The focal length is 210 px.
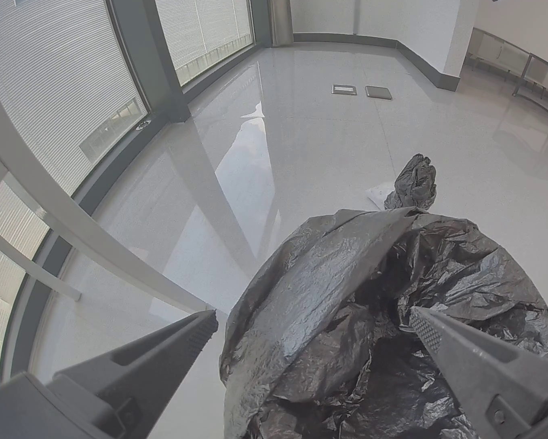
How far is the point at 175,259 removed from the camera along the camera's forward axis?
1.454 ft

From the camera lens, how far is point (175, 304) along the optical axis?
30.9cm

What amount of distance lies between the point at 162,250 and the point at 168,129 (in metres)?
0.59

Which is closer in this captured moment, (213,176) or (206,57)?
(213,176)

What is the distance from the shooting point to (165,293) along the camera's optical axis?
0.885 feet

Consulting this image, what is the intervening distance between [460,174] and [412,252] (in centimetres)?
56.4

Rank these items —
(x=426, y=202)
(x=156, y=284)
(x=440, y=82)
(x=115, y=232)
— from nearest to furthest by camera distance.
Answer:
1. (x=156, y=284)
2. (x=426, y=202)
3. (x=115, y=232)
4. (x=440, y=82)

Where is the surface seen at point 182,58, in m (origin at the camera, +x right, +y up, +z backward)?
(-0.518, 0.832, -0.896)

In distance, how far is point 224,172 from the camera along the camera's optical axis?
58.2 centimetres

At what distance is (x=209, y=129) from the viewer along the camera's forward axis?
2.448 ft

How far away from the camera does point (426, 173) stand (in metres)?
0.29

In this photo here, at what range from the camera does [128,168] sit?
683mm

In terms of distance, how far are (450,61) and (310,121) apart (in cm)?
97.3

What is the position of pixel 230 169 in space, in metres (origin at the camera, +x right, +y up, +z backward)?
(-0.124, 0.140, -0.587)

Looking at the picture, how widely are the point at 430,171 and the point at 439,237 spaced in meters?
0.22

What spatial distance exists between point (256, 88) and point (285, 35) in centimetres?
115.6

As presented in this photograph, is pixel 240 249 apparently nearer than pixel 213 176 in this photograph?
Yes

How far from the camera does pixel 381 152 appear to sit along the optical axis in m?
0.55

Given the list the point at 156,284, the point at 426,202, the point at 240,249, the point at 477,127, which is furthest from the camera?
the point at 477,127

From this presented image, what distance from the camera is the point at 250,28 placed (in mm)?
1473

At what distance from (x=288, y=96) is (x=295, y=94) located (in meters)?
0.04

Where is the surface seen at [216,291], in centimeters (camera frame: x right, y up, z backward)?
(-11.1, -13.6, -39.0)

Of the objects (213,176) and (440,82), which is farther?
(440,82)
